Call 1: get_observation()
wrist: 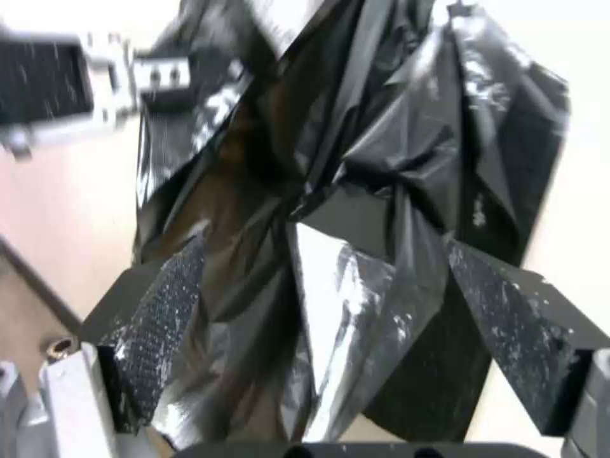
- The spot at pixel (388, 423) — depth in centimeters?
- 34.6 centimeters
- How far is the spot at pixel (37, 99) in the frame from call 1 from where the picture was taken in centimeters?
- 15.2 centimeters
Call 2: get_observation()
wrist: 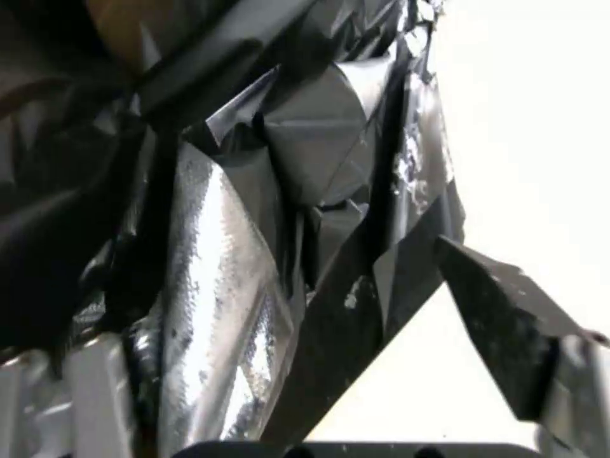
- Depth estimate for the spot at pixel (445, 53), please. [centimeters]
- 22.6 centimeters
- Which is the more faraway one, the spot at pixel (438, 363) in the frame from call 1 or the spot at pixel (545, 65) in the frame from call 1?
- the spot at pixel (438, 363) in the frame from call 1
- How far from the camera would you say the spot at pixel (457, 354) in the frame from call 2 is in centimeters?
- 26.8 centimeters
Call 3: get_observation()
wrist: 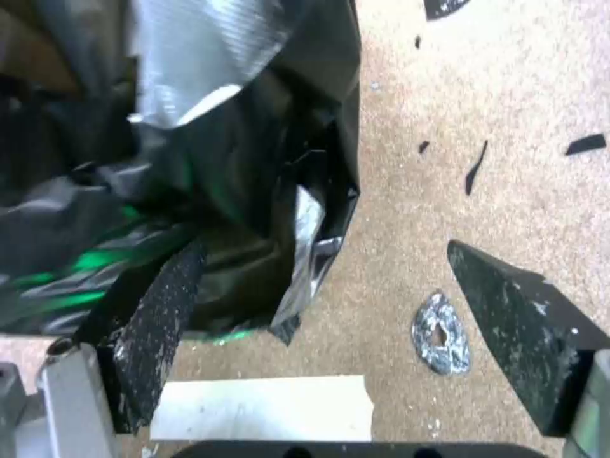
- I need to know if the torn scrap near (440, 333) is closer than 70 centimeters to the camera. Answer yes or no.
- yes
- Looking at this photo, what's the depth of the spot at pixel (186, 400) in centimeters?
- 39.1 centimeters
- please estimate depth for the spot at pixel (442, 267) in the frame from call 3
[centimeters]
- 35.6 centimeters
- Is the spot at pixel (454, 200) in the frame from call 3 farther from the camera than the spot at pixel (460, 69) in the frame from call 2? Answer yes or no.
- yes
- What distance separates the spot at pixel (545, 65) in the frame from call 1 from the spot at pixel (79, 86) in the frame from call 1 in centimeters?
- 33.9 centimeters
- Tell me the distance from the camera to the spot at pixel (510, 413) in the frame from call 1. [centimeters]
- 33.4 centimeters
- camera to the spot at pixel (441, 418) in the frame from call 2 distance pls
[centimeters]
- 28.3 centimeters
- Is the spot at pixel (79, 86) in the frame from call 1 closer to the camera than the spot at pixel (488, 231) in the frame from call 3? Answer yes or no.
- yes
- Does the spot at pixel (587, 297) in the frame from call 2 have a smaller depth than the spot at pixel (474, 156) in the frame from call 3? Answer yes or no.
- yes
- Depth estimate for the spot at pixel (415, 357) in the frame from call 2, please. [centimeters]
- 27.6 centimeters
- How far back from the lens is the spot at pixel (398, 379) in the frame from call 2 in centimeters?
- 28.4 centimeters
